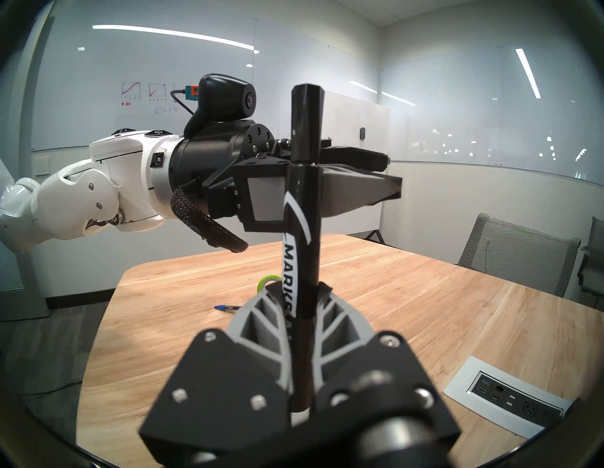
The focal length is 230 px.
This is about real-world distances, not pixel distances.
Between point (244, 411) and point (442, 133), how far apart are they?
2.923 metres

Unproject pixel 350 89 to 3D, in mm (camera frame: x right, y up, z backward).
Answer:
(607, 1640, -2576)

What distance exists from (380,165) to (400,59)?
3.294 metres

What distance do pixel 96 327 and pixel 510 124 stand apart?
376.3cm

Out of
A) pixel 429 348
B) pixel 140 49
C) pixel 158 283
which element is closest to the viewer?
pixel 429 348

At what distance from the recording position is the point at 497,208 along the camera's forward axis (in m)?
1.912

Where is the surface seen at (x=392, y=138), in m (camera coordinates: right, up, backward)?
(1.188, 1.133, -2.791)

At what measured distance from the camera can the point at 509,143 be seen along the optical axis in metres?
1.741

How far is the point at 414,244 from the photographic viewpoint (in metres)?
2.687

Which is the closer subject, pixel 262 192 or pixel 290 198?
pixel 290 198

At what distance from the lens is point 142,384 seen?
283mm

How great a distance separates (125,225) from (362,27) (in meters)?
3.478

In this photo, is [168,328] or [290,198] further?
[168,328]

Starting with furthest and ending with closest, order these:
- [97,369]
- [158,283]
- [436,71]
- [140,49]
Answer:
[436,71] > [140,49] > [158,283] > [97,369]

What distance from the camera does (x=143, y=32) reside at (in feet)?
4.447

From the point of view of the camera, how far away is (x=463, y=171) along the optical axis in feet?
7.024

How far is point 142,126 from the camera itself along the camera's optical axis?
5.113 feet

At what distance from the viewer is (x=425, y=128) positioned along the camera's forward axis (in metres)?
2.419

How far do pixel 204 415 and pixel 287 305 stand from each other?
0.068 metres

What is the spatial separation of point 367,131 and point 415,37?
1385 mm

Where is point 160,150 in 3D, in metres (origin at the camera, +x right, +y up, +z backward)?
(-0.117, 0.065, -0.182)

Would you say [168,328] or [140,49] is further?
[140,49]

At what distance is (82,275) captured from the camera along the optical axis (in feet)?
5.013
